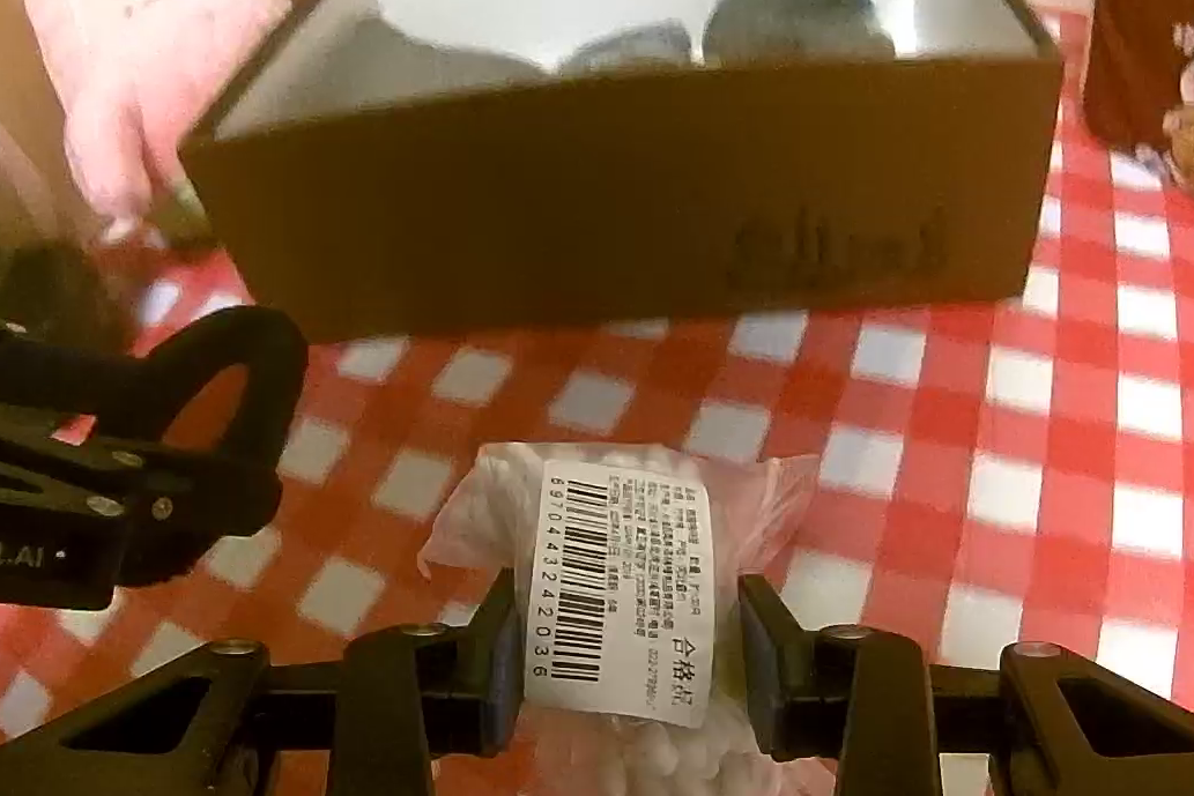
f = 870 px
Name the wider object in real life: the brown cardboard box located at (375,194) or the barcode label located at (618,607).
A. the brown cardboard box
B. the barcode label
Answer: A
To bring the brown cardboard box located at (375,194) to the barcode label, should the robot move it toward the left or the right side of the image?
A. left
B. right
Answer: B
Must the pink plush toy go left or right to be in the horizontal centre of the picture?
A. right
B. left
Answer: A
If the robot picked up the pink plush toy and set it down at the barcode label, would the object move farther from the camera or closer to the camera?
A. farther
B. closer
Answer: B
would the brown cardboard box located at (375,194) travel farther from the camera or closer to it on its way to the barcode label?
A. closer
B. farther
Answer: A
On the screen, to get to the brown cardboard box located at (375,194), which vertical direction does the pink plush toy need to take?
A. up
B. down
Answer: B
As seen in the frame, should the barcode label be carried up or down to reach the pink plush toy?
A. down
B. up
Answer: B
